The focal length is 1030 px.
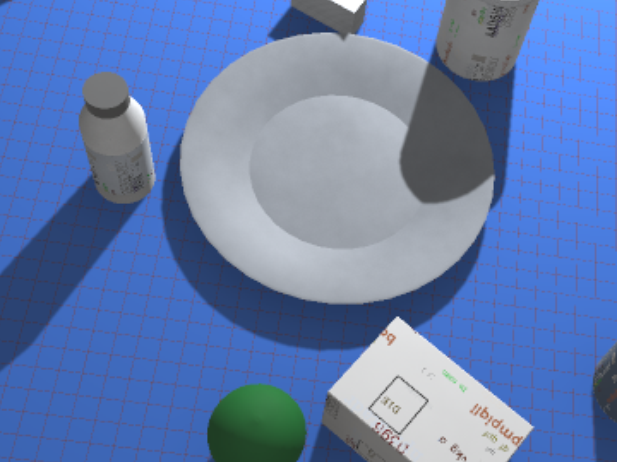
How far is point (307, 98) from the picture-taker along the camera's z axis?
2.849 feet

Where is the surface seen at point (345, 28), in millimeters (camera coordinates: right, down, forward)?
(32, -176, 896)

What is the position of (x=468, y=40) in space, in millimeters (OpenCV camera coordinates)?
(132, -159, 843)

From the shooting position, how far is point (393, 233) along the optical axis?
2.676 feet

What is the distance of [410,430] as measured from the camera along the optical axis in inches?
26.56

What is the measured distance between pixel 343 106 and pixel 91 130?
0.222 metres

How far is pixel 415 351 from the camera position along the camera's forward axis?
0.699m

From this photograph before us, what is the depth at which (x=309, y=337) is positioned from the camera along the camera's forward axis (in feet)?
2.550

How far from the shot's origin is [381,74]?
0.874 m

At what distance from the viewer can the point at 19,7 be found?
898mm

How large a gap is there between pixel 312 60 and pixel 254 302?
22.0 cm

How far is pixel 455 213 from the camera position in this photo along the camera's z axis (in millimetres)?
816
